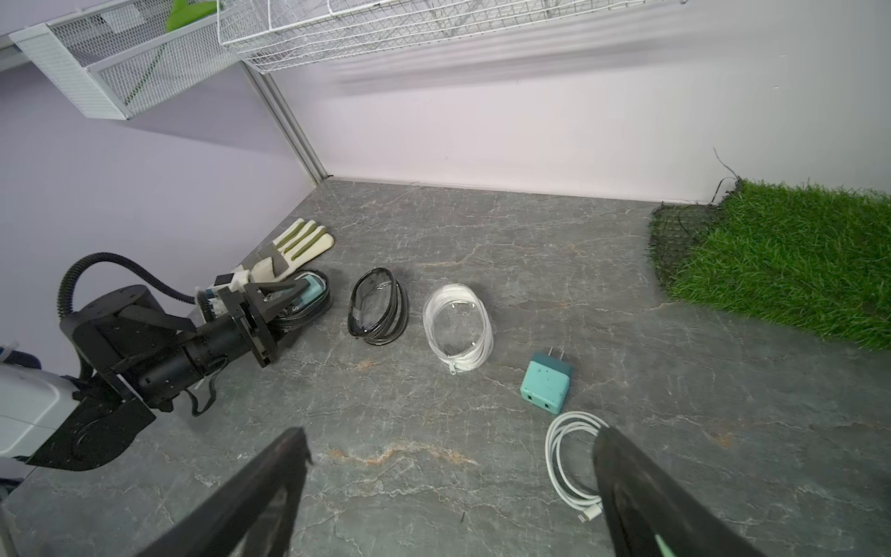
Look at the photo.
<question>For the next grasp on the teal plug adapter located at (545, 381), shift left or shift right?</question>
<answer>Right</answer>
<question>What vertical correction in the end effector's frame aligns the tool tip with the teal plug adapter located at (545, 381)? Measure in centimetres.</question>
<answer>14.9 centimetres down</answer>
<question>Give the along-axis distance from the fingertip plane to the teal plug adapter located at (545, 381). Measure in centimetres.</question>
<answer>Roughly 17.7 centimetres</answer>
